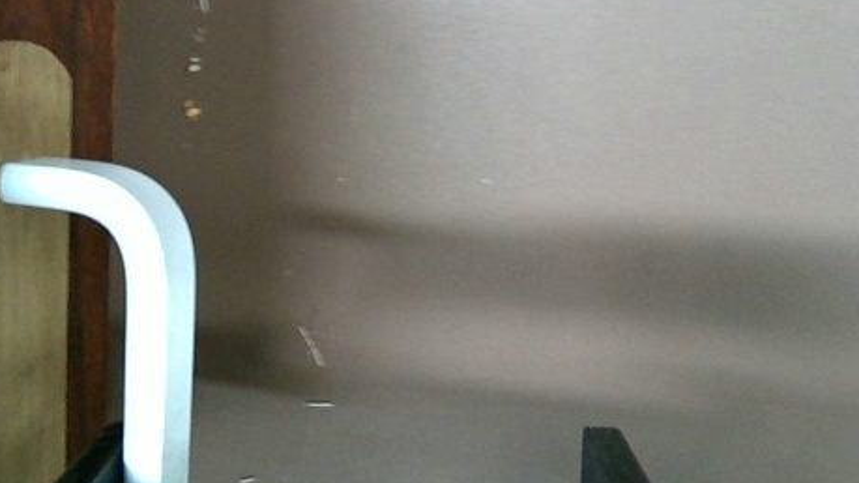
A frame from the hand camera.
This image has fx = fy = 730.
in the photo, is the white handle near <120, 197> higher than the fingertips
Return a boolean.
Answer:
true
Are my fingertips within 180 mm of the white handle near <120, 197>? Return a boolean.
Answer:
true
